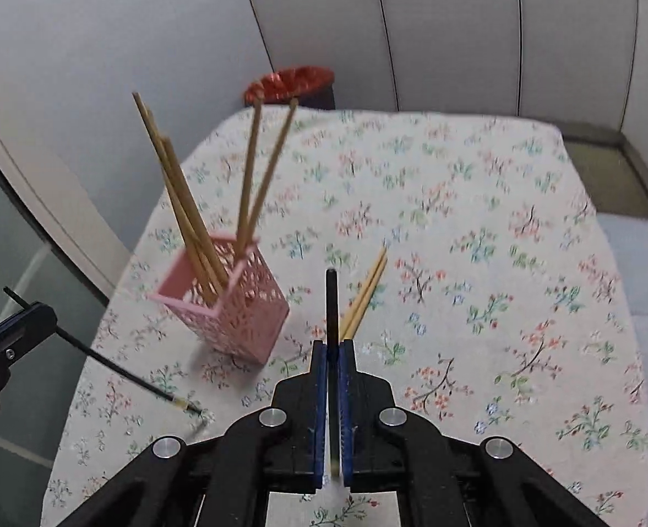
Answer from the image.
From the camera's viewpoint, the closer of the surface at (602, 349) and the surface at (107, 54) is the surface at (602, 349).
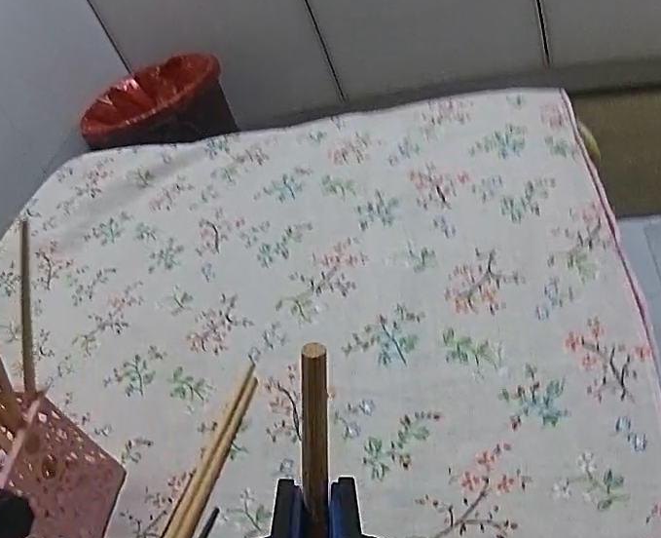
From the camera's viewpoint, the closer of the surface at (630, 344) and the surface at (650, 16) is the surface at (630, 344).
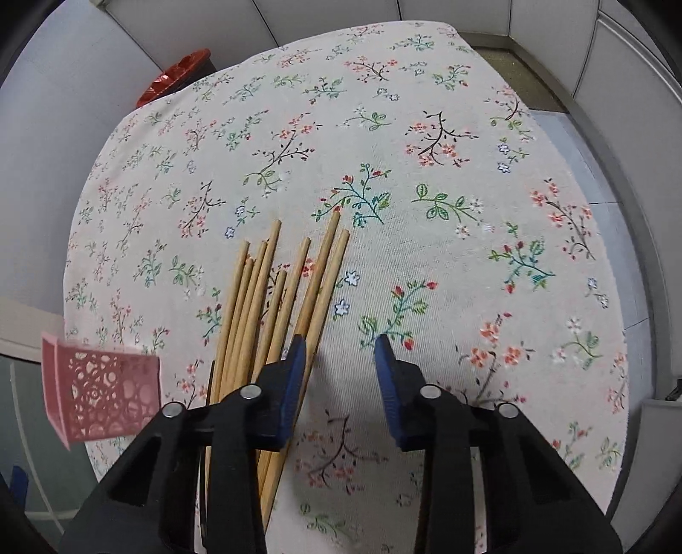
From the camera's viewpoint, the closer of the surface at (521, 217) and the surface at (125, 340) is the surface at (521, 217).
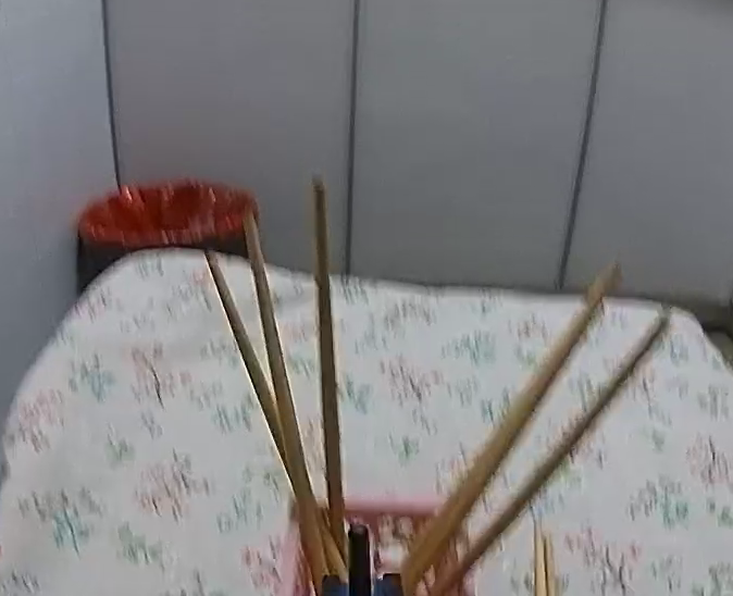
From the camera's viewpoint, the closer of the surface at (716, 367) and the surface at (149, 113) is the surface at (716, 367).
